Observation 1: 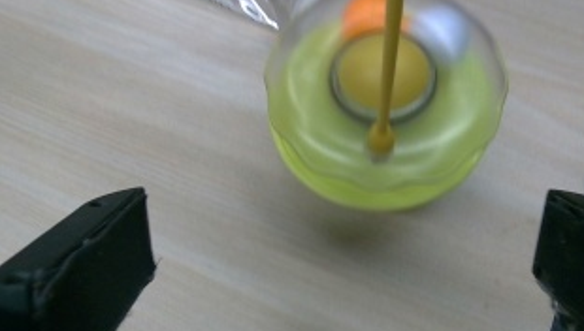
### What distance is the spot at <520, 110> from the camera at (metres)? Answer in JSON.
{"value_m": 0.194}

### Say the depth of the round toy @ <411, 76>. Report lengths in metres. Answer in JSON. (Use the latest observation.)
{"value_m": 0.157}

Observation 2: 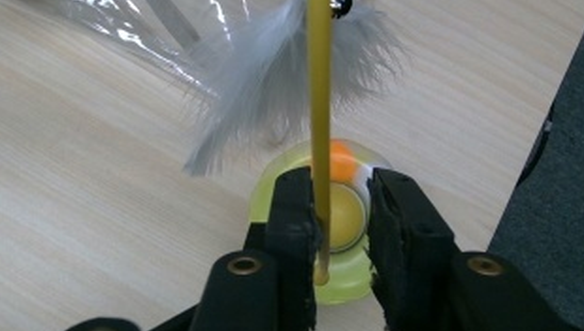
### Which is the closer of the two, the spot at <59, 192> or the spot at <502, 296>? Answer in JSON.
{"value": "spot at <502, 296>"}

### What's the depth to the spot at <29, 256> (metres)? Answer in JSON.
{"value_m": 0.253}

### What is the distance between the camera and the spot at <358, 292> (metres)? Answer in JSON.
{"value_m": 0.210}

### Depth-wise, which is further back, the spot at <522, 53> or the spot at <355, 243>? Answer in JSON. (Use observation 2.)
{"value": "spot at <522, 53>"}

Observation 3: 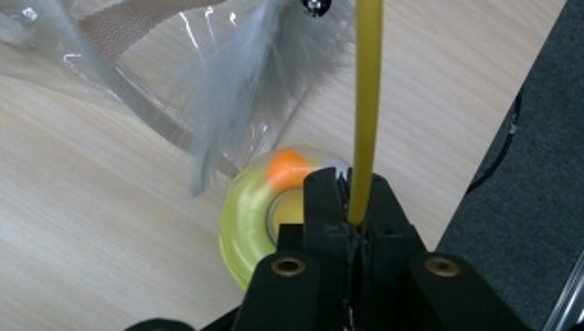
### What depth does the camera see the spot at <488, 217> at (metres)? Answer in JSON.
{"value_m": 0.982}

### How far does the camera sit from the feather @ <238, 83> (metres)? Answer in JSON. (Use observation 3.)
{"value_m": 0.320}

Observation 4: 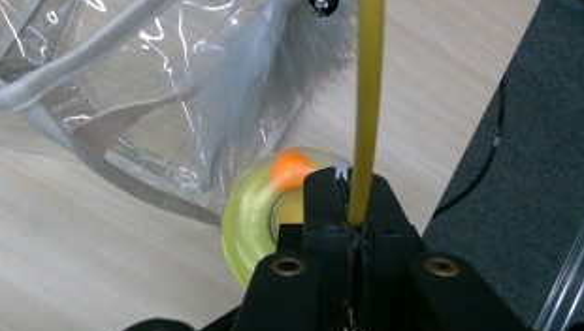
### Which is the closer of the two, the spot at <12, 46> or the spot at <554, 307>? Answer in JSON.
{"value": "spot at <12, 46>"}

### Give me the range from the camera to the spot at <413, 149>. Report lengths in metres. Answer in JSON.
{"value_m": 0.373}

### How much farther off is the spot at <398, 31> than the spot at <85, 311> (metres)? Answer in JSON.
{"value_m": 0.052}

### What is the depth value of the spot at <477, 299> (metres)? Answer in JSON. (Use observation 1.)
{"value_m": 0.172}

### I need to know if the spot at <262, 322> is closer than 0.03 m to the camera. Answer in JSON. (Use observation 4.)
{"value": false}

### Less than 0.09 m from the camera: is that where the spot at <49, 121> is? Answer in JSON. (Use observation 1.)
{"value": false}

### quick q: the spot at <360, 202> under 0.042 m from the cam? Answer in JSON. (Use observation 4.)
{"value": false}

